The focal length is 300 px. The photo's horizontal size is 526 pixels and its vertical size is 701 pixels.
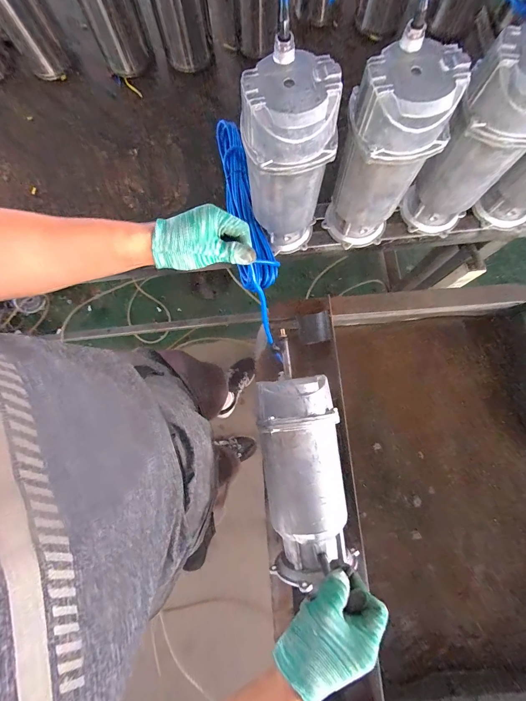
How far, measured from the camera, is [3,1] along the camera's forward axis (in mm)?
616

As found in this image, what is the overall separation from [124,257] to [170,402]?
19.9cm

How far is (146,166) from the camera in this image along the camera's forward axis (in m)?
0.724

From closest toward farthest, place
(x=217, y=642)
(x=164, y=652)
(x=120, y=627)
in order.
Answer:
(x=120, y=627) → (x=164, y=652) → (x=217, y=642)

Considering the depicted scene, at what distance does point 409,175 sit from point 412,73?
0.389 feet

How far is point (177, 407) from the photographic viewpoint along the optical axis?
0.424 meters

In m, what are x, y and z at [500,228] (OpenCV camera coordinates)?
(0.510, -0.263, 0.650)

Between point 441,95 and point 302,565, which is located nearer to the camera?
point 441,95

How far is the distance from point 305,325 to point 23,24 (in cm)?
87.0

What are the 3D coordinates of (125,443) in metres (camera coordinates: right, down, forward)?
(-0.127, 0.086, 0.280)

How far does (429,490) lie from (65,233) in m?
0.751

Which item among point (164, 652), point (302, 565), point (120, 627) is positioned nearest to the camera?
point (120, 627)

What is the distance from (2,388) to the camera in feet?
0.635

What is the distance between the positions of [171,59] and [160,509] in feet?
3.203

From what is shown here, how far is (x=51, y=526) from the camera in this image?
18.4 centimetres

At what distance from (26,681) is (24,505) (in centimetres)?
8.0

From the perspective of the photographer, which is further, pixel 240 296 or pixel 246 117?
pixel 240 296

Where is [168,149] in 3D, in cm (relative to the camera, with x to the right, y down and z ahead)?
(-22.2, -47.2, 71.0)

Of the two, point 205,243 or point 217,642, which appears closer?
point 205,243

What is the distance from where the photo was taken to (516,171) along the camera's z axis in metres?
0.542

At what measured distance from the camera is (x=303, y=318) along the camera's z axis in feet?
2.031

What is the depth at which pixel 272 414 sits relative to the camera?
46.5 centimetres

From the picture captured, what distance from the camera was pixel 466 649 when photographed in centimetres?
56.8
